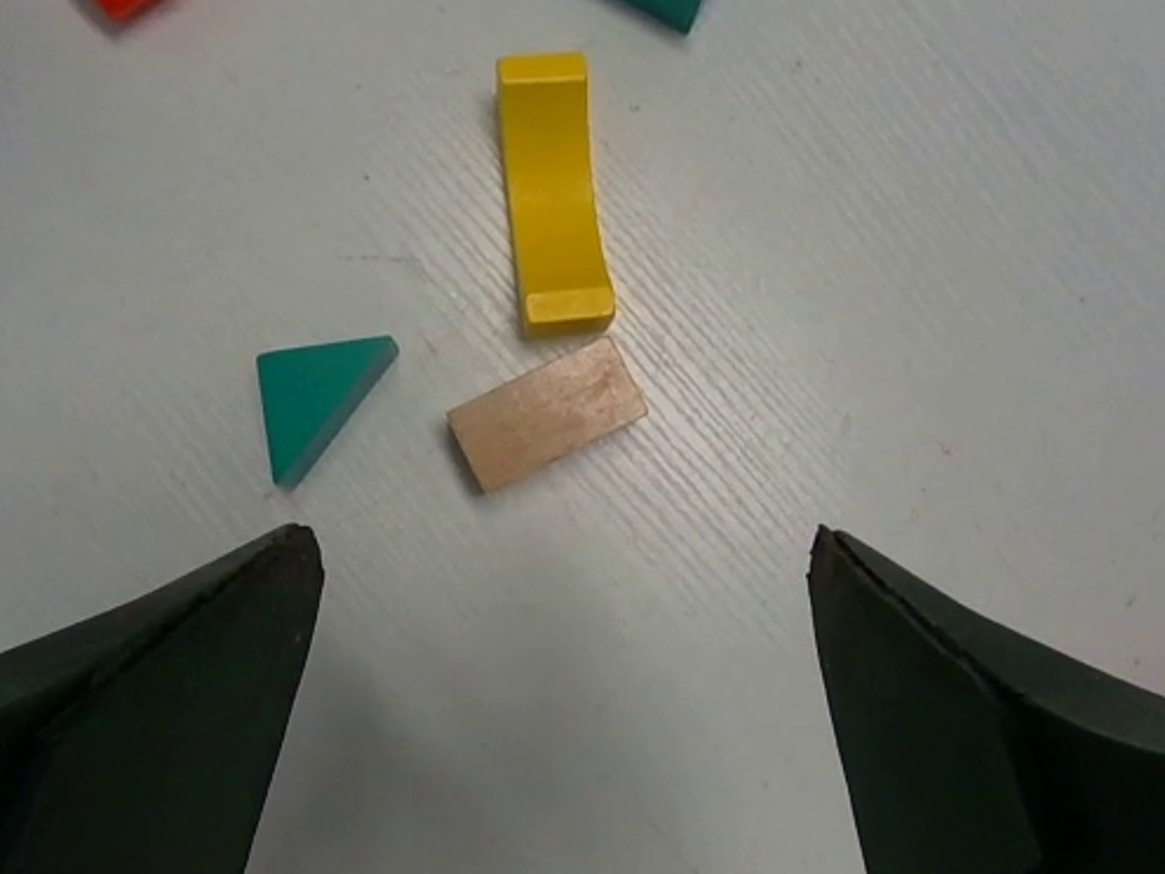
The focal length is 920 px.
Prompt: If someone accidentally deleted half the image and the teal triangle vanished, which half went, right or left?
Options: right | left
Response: left

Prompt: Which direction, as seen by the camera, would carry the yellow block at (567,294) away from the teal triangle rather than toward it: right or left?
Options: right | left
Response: right

